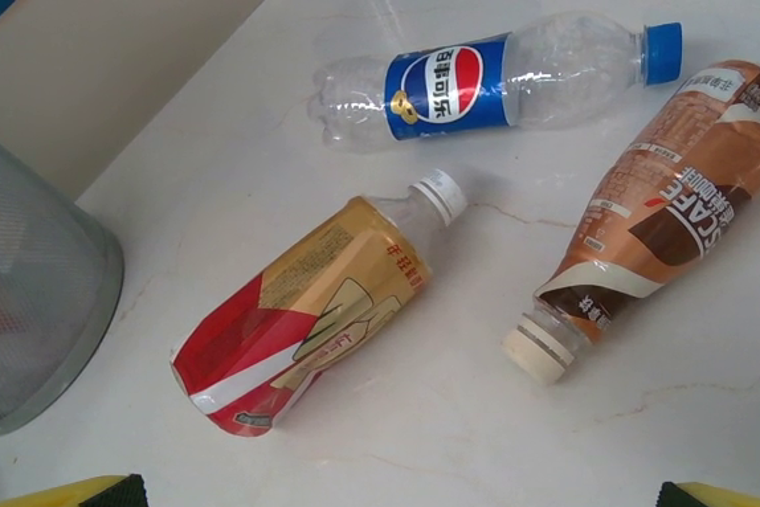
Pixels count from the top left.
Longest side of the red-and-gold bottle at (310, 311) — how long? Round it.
7 inches
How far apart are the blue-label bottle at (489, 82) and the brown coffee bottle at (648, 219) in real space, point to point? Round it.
5 inches
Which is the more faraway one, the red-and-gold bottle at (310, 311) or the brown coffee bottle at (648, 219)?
the red-and-gold bottle
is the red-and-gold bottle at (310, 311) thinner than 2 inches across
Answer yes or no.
no
